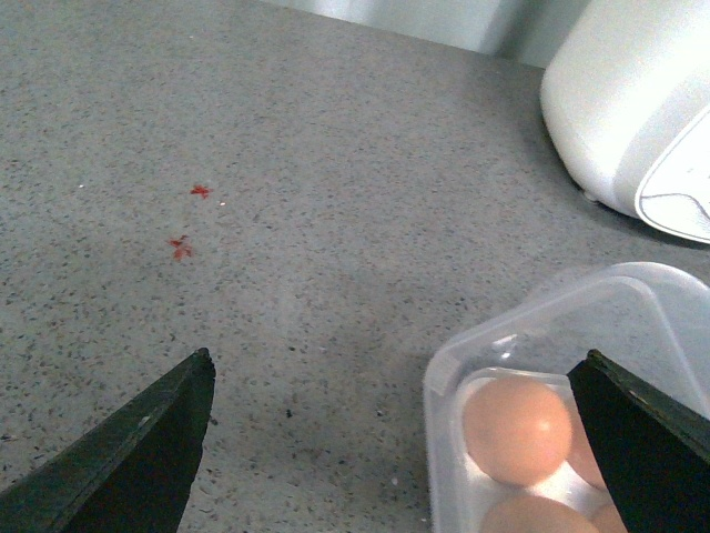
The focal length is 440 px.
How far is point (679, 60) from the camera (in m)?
0.27
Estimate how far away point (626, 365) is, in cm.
26.7
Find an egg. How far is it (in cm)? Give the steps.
Location: (516, 419)
Opposite edges: (517, 376), (517, 484)
Apparent size = 484 - 376 = 108 px
True size: about 3.9 cm
Distance = focal length * true size / apparent size = 440 * 3.9 / 108 = 15.9 cm
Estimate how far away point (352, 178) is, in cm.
31.5
